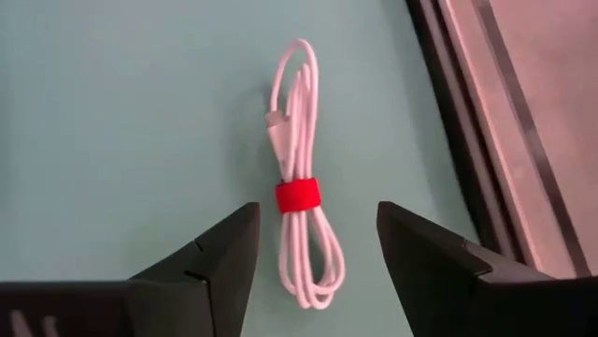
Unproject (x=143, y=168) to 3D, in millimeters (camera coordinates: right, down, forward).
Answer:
(-70, 1, 137)

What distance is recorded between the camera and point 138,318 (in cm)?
3.6

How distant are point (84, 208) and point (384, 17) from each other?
7.14 inches

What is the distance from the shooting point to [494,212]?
0.526 feet

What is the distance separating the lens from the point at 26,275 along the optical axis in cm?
12.2

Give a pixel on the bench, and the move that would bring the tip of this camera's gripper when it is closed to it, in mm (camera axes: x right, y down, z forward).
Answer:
(122, 122), offset (-90, -38, 29)

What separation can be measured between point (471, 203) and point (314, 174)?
0.295ft

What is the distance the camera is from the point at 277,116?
0.456ft

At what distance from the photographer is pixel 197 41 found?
0.15 metres

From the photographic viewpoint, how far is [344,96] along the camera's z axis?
16.2cm

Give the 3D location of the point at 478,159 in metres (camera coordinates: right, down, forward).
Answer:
(0.100, -0.003, 0.166)

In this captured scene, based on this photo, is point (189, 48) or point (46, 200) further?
point (189, 48)

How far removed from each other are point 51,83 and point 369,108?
15.2 cm

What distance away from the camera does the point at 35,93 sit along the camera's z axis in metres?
0.13

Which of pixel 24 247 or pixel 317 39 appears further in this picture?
pixel 317 39

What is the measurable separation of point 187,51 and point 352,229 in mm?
120

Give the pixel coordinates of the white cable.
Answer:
(301, 202)

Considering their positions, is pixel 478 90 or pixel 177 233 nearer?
pixel 177 233

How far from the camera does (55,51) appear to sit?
137 millimetres
